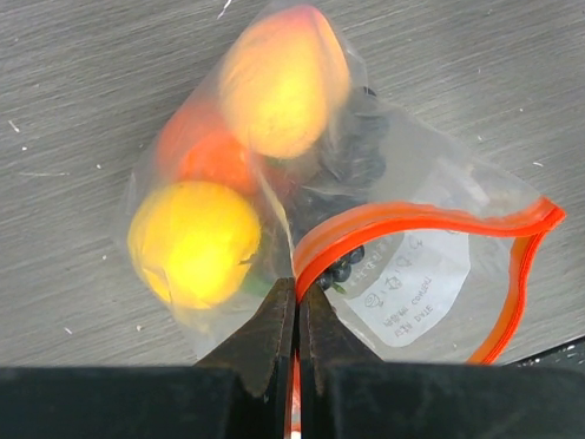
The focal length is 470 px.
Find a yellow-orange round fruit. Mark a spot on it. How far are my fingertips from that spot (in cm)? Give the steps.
Where the fingertips would meet: at (294, 289), depth ~ 14.9 cm
Yellow-orange round fruit: at (283, 74), depth ~ 37.5 cm
Forward = object depth - fingertip depth = 37.5 - 14.9 = 22.6 cm
Right of the fingertips ~ -1.2 cm
Down from the fingertips ~ -14.8 cm
Total distance = sqrt(forward**2 + right**2 + down**2) = sqrt(22.6**2 + (-1.2)**2 + (-14.8)**2) = 27.0 cm
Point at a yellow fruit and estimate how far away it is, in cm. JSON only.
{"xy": [195, 235], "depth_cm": 29.7}
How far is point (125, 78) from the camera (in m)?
0.354
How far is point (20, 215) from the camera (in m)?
0.361
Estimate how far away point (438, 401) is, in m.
0.033
